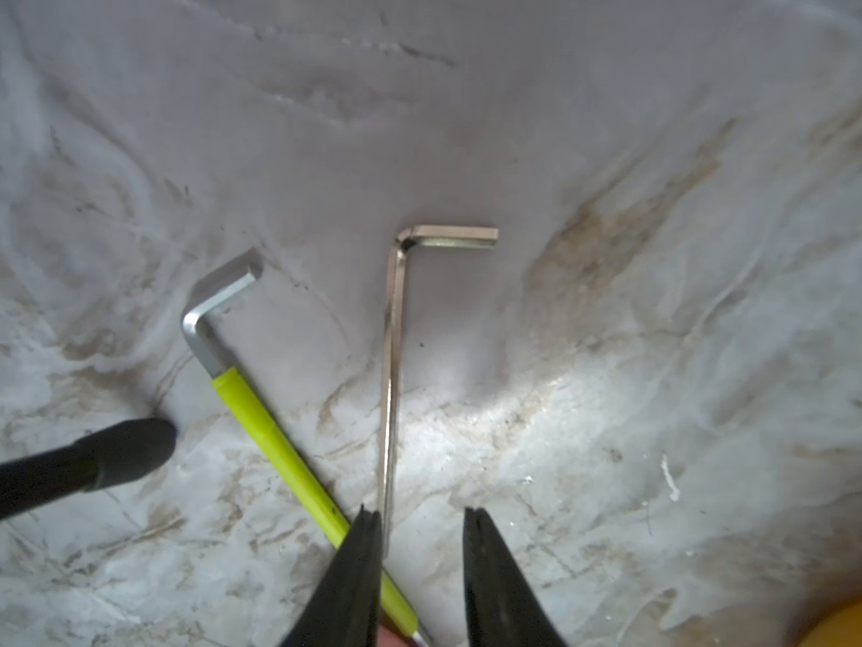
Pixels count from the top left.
Expressed in the hand's own frame, the displacement to the hex key at (426,234) is 0mm to the left, 64mm up and 34mm forward.
